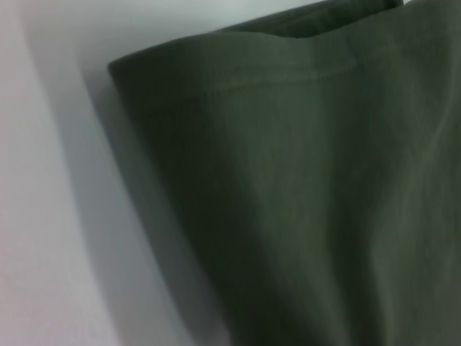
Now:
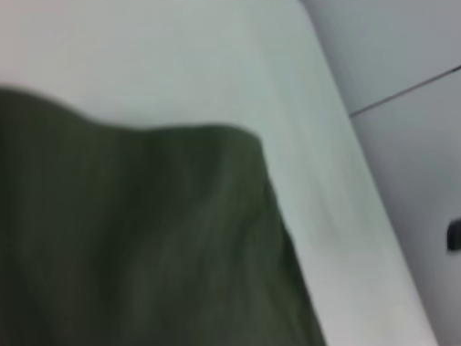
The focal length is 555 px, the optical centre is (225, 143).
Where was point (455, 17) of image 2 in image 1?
out of view
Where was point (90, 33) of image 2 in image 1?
out of view
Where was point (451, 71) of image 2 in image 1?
out of view
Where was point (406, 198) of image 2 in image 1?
out of view
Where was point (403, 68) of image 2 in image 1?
out of view
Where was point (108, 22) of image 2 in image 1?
out of view
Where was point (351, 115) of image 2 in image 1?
out of view
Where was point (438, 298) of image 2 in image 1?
out of view
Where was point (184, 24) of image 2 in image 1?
out of view
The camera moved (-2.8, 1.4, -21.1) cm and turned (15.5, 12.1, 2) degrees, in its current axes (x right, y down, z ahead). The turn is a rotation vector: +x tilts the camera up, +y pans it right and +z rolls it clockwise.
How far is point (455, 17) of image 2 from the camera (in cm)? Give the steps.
In image 1: out of view, so can't triangulate
Depth ≈ 83.5 cm
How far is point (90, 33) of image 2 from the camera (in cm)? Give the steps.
In image 1: out of view, so can't triangulate
Depth ≈ 37.9 cm
